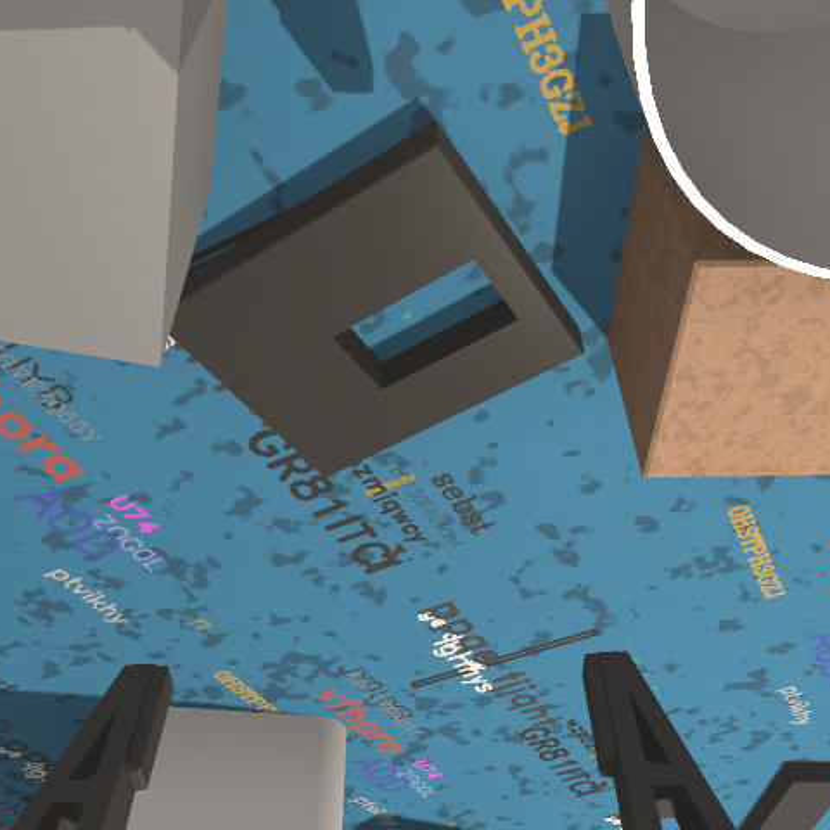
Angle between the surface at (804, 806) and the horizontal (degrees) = 0
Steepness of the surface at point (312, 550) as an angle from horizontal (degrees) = 0
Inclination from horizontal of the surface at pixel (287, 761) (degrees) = 90
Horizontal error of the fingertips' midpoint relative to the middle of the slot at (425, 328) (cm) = 1.0
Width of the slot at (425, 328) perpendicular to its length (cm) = 2.0
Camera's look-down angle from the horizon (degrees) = 46
